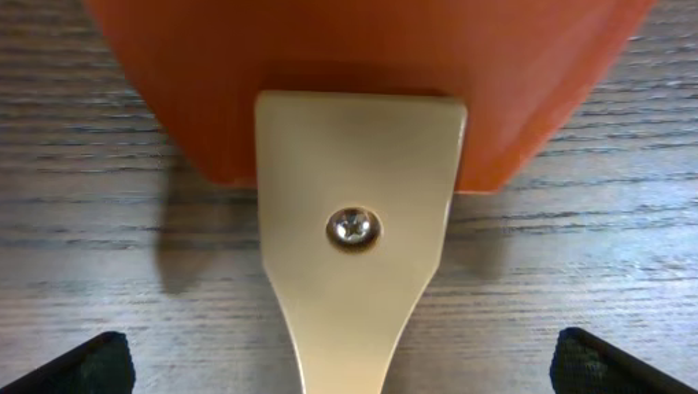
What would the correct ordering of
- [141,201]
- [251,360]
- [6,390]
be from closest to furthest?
[6,390], [141,201], [251,360]

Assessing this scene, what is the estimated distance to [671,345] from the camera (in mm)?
119

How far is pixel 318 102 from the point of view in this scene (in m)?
0.070

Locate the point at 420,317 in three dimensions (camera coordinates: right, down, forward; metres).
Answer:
(0.018, 0.030, 0.112)

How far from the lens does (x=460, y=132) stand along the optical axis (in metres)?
0.072

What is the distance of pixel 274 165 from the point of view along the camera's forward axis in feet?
0.242

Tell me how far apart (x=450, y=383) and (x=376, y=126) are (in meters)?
0.085

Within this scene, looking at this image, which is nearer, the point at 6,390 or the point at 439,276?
the point at 6,390

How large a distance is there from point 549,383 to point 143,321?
110 mm

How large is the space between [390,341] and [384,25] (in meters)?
0.060

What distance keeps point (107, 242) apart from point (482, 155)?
0.082 meters

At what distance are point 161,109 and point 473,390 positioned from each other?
0.108 m

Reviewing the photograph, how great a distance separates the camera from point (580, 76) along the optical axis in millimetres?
71

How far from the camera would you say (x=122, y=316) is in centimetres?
10.9

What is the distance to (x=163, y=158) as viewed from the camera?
91 millimetres

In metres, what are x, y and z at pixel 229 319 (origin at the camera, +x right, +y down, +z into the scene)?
(-0.030, 0.030, 0.110)

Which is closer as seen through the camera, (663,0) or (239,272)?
(663,0)

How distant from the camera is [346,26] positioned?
0.067 m

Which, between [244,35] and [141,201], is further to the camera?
[141,201]

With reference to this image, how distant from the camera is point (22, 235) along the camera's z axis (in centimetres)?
9.8

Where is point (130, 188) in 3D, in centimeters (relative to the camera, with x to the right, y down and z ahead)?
(-4.6, -0.2, 9.4)

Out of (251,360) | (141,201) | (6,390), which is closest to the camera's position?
(6,390)

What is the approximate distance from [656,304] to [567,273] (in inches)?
1.07
